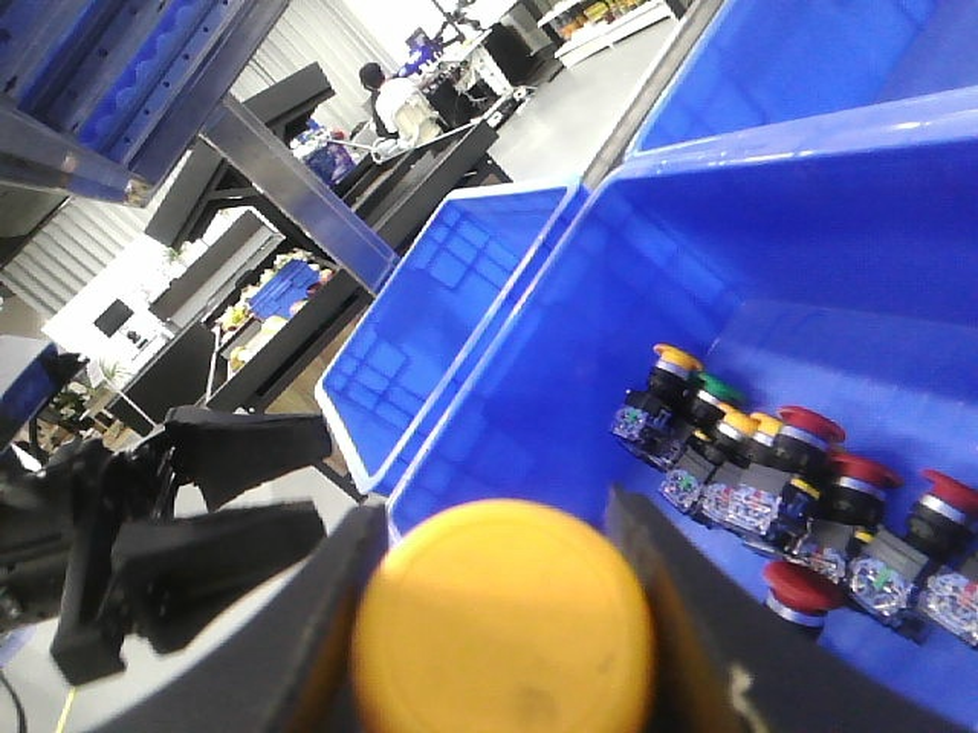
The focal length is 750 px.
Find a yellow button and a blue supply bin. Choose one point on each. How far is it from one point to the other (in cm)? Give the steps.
Yellow button: at (505, 622), depth ≈ 9.1 cm
Blue supply bin: at (385, 390), depth ≈ 102.1 cm
Difference across the image ≈ 13.8 cm
Depth difference = 102.1 − 9.1 = 93.0 cm
Total distance = √(difference across the image² + depth difference²) = √(13.8² + 93.0²) = 94.0 cm
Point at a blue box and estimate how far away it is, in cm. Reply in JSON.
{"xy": [799, 252], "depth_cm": 48.3}
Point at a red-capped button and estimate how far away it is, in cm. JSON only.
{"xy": [803, 419], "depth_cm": 42.0}
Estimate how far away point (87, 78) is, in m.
0.743
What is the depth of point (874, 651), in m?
0.376
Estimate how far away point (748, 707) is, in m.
0.064
